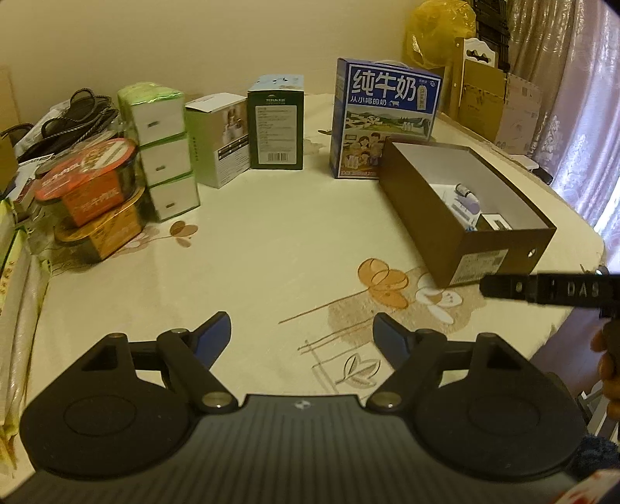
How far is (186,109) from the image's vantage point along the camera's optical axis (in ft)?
1.734

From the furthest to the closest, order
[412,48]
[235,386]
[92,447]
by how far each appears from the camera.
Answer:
[412,48], [235,386], [92,447]

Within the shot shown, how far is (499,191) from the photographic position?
530 millimetres

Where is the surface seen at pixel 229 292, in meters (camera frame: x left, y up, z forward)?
(0.108, -0.069, 0.417)

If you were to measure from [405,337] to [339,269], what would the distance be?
14.19 inches

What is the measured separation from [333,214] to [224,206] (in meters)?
0.223

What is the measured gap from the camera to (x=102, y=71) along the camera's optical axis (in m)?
0.822

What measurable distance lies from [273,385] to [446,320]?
26.4 cm

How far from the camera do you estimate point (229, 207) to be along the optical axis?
1.894 feet

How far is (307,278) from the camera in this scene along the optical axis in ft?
1.452

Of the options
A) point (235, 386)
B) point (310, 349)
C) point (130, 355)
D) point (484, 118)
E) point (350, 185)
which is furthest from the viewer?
point (484, 118)

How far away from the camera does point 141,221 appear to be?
503 mm

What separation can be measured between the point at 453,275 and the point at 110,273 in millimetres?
577

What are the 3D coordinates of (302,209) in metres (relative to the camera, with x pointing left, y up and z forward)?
(-0.001, 0.072, 0.579)

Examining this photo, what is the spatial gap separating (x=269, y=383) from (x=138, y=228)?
389 millimetres

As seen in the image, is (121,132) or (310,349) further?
(121,132)

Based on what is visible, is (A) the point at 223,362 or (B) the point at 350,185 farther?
(B) the point at 350,185

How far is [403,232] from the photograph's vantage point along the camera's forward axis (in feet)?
1.754

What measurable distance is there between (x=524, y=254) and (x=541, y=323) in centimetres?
12.9

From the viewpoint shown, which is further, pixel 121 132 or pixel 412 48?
pixel 412 48

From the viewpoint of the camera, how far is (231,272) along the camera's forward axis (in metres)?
0.446

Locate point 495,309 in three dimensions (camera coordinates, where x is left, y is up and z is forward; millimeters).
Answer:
(-318, -105, 390)

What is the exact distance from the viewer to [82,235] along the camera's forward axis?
38.9 cm
